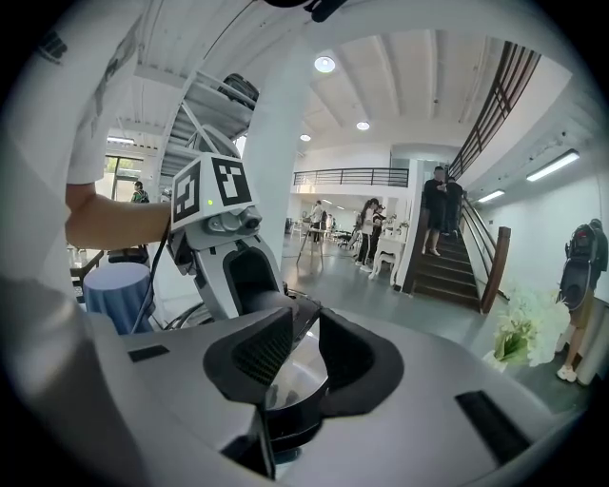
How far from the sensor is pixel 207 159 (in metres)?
0.106

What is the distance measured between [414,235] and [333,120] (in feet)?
22.320

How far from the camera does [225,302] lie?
11.4 centimetres

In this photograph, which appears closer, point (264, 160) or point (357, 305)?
point (264, 160)

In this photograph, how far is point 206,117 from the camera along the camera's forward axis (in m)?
0.789

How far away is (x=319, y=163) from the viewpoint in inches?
269.65

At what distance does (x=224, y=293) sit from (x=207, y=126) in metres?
1.080

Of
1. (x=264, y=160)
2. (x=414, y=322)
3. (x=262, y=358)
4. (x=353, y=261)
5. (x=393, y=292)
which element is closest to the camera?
(x=262, y=358)

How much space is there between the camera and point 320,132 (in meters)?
6.603

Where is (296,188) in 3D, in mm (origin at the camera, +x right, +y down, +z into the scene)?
(-531, -2581, 7461)

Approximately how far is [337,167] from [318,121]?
257.4 cm

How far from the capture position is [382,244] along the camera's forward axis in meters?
2.359

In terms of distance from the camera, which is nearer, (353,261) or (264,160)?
(264,160)

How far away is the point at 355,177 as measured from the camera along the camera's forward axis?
618.4 cm

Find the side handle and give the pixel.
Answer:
(284, 422)

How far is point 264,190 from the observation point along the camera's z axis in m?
0.767

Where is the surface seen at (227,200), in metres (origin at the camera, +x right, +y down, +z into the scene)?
(-0.077, -0.036, 0.128)

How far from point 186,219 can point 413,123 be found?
8052 millimetres
